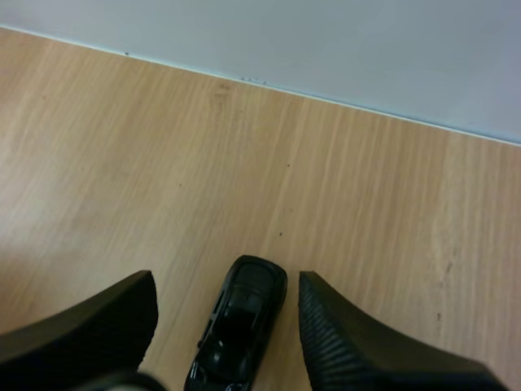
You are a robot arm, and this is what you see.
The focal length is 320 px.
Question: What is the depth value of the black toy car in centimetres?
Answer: 13.0 centimeters.

